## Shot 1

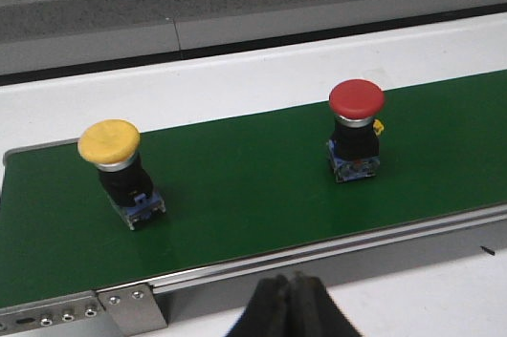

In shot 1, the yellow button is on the left.
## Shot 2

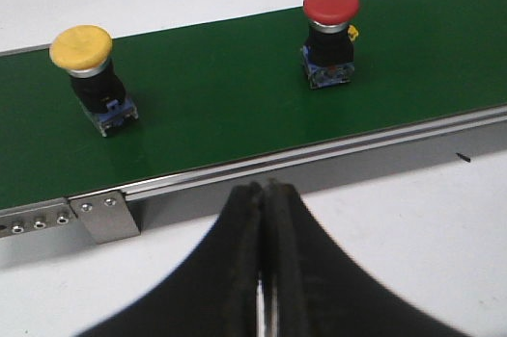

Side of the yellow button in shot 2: left.
